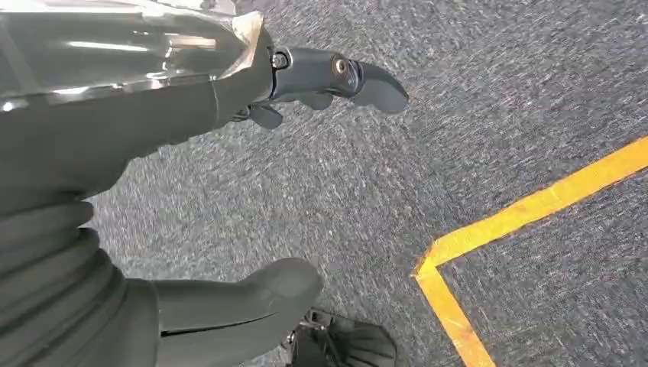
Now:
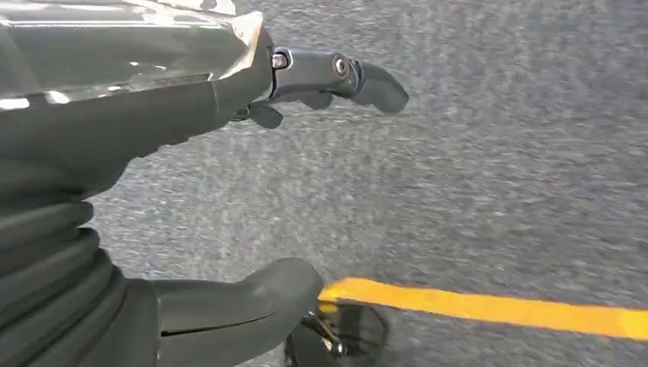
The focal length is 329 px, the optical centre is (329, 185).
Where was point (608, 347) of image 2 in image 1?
out of view
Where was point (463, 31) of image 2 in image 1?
[469, 54]
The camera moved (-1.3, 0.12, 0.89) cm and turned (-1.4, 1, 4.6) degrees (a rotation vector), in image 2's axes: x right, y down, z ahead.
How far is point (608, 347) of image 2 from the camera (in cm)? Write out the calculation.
In image 1: out of view, so can't triangulate
Depth by eye ≈ 39.2 cm
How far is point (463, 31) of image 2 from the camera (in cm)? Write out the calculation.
In image 1: (469, 54)
Lens distortion: small
With the camera's turn undone = (469, 54) rotated by (1.4, -1, -4.6) degrees = (452, 35)
Shift in x = 452 - 463 = -11 px
Pixels from centre = 452 - 329 = 123 px
Depth = (focal length · move right - pixels from centre · move ahead) / shift = (329 · (-1.3) - 123 · 0.89) / (-11) = (-427.7 - 109.47) / (-11) = -537.17 / (-11) = 48.8 cm
